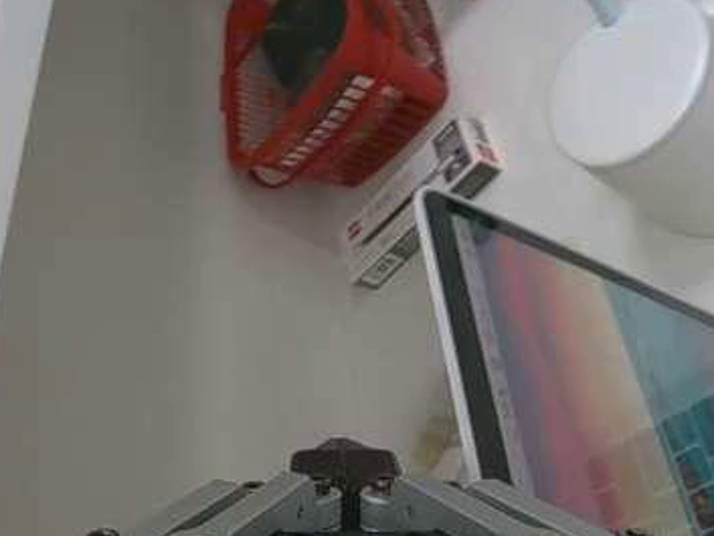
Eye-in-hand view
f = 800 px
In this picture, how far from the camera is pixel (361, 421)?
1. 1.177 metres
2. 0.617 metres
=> 2
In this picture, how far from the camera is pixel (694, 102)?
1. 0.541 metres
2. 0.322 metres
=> 2
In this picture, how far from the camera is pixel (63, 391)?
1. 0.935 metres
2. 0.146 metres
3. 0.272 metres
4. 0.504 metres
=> 4
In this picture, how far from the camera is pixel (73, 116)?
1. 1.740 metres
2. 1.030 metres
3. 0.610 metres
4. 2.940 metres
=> 3
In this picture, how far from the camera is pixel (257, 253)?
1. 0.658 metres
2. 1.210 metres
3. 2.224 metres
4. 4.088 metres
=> 1
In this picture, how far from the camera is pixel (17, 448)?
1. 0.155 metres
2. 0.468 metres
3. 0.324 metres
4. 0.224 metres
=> 2
